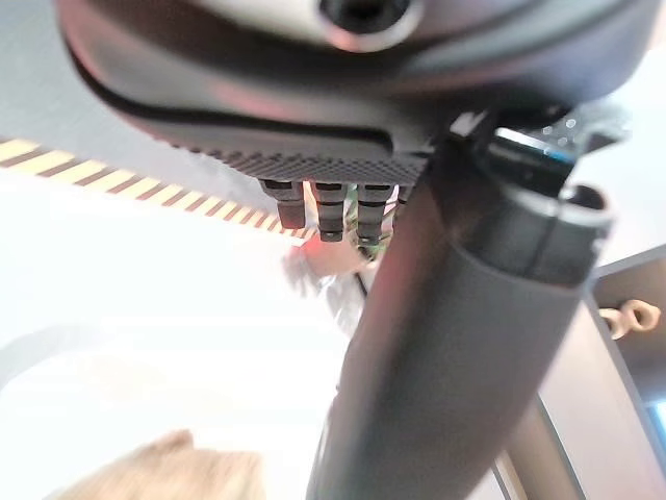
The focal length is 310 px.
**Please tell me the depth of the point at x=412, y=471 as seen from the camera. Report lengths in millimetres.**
roughly 74 millimetres

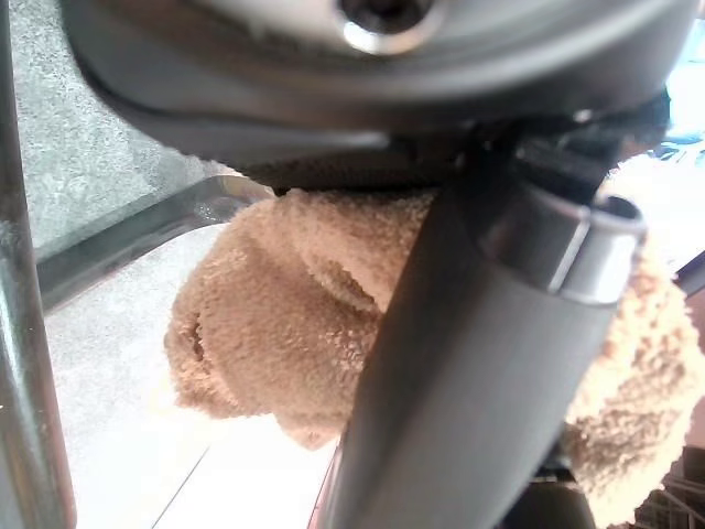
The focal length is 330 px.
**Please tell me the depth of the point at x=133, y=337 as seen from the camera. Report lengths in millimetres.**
roughly 585 millimetres

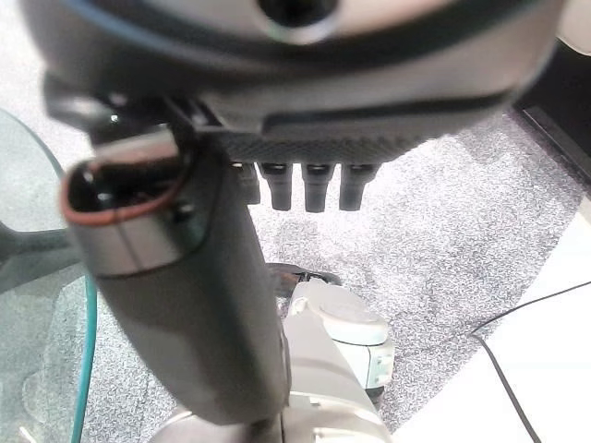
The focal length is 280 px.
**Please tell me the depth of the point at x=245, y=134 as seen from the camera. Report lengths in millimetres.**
roughly 61 millimetres

